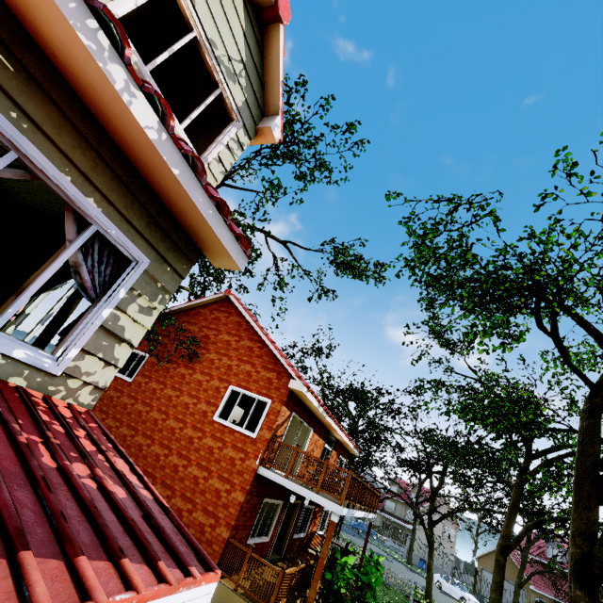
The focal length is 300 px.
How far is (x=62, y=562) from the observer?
1.31m

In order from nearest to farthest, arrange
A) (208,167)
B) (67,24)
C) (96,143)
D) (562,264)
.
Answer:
(67,24), (96,143), (208,167), (562,264)

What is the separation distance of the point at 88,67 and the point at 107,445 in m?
3.04

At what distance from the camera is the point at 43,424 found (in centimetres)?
220

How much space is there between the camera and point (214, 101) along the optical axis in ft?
16.6

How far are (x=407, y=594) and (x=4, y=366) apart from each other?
91.2ft

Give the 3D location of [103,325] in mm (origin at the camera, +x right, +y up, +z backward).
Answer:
(-1999, -242, -3039)

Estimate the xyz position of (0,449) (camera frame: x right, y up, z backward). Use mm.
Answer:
(-1681, -829, -1684)

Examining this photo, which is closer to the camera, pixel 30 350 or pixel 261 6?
pixel 30 350

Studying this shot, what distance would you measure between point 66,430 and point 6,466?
0.81 metres

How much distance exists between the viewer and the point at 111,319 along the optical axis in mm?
3111

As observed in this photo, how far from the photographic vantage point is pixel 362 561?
15.3m

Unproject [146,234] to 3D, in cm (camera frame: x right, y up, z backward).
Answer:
(-169, 74, -329)

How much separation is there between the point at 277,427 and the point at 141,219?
30.8 ft

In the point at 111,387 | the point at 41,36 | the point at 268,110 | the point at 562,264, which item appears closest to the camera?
the point at 41,36

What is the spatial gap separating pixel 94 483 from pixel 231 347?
1138 cm

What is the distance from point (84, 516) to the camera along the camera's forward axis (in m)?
1.65

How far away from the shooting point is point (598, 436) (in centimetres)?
649

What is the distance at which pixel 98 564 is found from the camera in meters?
1.42

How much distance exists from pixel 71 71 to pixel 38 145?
640 mm

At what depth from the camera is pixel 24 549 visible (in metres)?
1.22

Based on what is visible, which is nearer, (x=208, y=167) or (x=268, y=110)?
(x=208, y=167)
